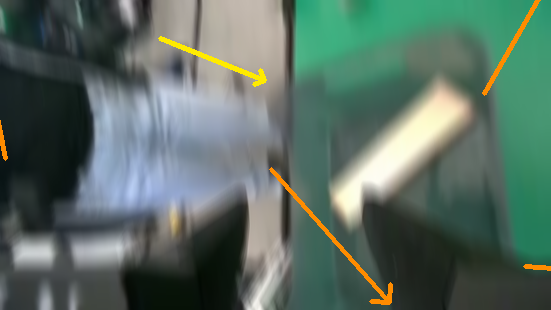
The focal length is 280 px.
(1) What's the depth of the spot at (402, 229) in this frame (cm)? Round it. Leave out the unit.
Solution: 8
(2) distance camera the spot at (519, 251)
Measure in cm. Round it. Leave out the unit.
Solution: 17
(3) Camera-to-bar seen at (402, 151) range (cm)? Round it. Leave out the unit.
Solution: 21
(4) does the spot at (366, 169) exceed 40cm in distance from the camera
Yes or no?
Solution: no
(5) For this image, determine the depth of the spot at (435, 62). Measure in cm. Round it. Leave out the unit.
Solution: 17
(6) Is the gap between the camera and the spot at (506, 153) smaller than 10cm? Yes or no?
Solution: no
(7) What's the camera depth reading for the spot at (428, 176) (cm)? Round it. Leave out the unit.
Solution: 21
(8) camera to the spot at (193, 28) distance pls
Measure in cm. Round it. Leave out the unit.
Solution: 213
